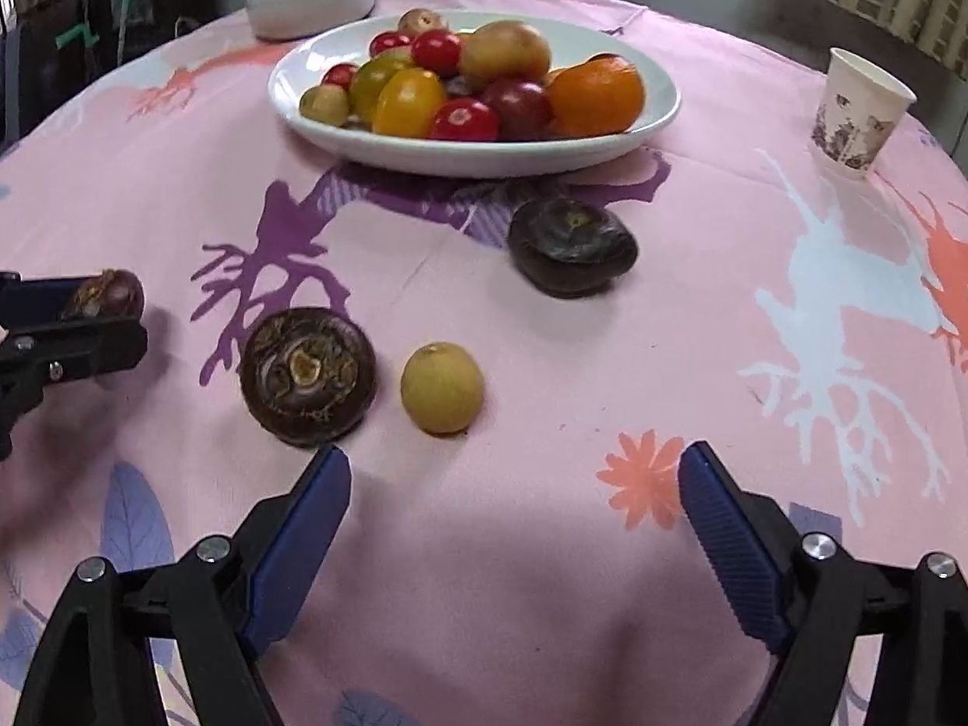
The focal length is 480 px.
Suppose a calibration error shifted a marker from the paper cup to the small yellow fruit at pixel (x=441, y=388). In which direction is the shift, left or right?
left
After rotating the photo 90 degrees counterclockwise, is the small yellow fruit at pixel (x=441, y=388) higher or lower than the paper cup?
lower
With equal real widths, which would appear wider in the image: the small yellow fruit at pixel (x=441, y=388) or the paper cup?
the small yellow fruit
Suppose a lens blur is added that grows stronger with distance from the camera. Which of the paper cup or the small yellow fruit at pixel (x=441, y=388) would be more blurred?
the paper cup
